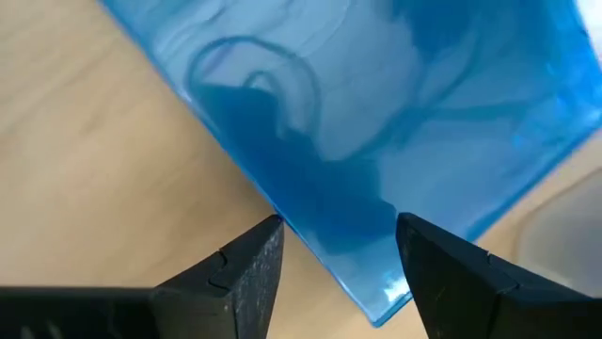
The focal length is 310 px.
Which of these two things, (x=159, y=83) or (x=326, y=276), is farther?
(x=326, y=276)

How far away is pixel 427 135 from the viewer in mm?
126

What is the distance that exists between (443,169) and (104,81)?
130mm

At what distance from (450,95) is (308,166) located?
0.217ft

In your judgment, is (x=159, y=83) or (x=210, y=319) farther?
(x=159, y=83)

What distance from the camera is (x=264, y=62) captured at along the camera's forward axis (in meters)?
0.106

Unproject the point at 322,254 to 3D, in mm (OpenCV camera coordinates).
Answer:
(7, 33, 123)

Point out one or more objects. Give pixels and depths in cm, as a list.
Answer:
- case (377, 141): 12.1 cm

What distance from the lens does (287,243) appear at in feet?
0.387

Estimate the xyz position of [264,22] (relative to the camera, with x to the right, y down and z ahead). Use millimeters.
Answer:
(-13, -51, 103)

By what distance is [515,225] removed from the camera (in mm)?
146

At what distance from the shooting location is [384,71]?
4.60 inches

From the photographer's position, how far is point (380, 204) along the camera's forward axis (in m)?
0.126

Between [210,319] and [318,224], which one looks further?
[318,224]

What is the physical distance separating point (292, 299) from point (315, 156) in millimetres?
58

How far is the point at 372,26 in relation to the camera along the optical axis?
0.113 m

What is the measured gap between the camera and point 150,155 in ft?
0.331

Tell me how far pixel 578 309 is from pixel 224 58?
105 mm
